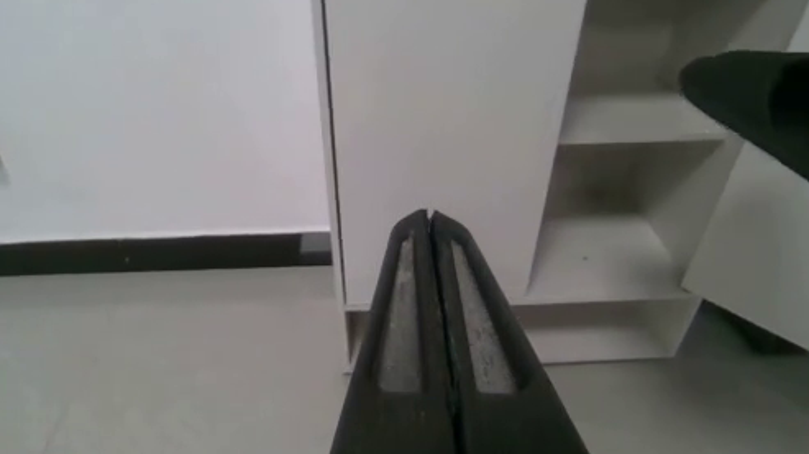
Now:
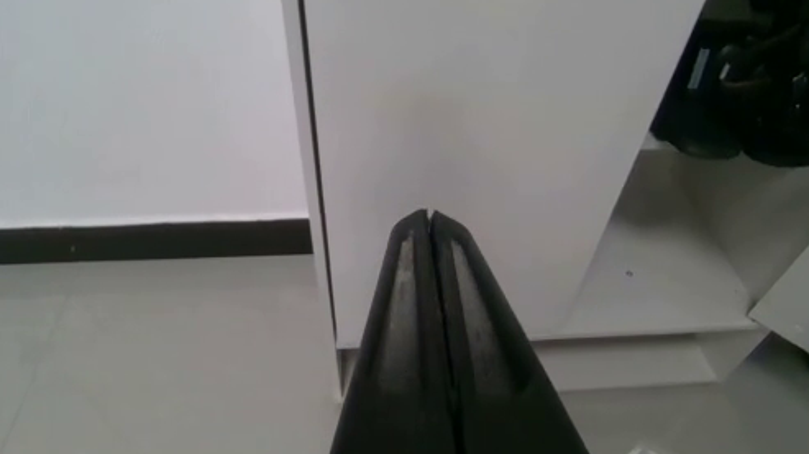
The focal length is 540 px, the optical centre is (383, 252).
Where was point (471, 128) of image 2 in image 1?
[440, 120]
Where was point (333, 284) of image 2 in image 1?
[346, 247]
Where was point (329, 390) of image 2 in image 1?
[337, 362]
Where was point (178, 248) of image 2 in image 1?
[214, 258]
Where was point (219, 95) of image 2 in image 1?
[257, 129]
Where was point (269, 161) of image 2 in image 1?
[293, 183]
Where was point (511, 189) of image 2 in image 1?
[471, 167]
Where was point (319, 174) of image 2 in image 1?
[338, 154]
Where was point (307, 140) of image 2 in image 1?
[332, 127]
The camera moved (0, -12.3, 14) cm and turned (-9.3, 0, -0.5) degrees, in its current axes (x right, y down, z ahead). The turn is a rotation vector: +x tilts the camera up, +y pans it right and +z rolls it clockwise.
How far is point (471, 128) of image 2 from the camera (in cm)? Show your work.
In image 1: (440, 120)
Lens distortion: small
Corrected for the turn = (440, 120) rotated by (9.3, 0, 0.5) degrees = (445, 23)
Disparity in y = 23 - 128 = -105 px
Pixels from centre = 23 - 252 = -229 px
Depth = (focal length * move down - pixels from centre * move ahead) / disparity = (540 * (-12.3) - (-229) * 14) / (-105) = (-6642 - (-3206)) / (-105) = -3436 / (-105) = 32.7 cm
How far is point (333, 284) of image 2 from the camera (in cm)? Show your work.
In image 1: (346, 247)
Lens distortion: small
Corrected for the turn = (346, 247) rotated by (9.3, 0, 0.5) degrees = (346, 158)
Disparity in y = 158 - 284 = -126 px
Pixels from centre = 158 - 252 = -94 px
Depth = (focal length * move down - pixels from centre * move ahead) / disparity = (540 * (-12.3) - (-94) * 14) / (-126) = (-6642 - (-1316)) / (-126) = -5326 / (-126) = 42.3 cm
